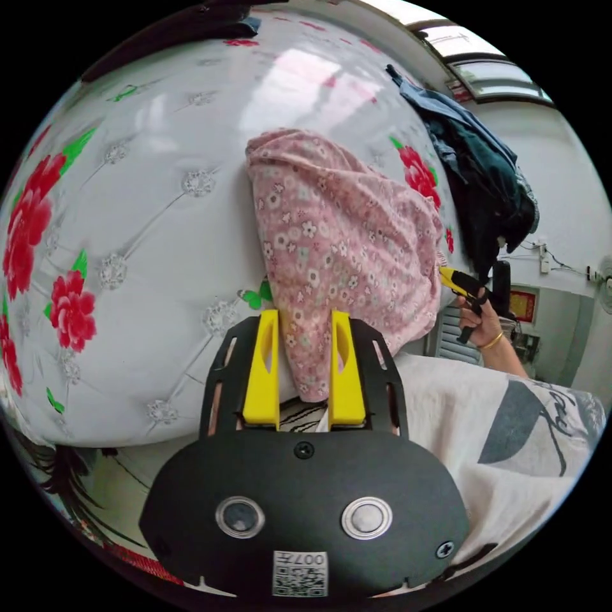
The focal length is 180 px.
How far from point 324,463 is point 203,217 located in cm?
16.0

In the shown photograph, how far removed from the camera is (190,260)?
110 mm

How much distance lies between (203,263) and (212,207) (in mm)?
46

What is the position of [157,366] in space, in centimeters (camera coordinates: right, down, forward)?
(-11.7, 4.3, 10.6)

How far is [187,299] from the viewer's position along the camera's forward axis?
0.375ft

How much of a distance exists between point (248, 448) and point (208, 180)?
0.177 metres

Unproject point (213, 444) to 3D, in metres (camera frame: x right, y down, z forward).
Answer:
(-0.032, 0.045, 0.045)

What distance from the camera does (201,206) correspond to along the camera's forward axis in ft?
0.362

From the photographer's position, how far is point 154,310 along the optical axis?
104mm

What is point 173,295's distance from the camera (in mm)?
108

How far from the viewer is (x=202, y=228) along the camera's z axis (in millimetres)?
113

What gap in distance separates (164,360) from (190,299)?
52mm

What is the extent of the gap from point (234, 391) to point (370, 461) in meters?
0.058

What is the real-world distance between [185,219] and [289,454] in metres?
0.157

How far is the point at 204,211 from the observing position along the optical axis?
0.112 m

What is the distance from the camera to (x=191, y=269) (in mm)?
113

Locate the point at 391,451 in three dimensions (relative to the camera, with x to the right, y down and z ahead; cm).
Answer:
(2.8, 4.6, 4.4)

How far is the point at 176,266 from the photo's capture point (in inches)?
4.17
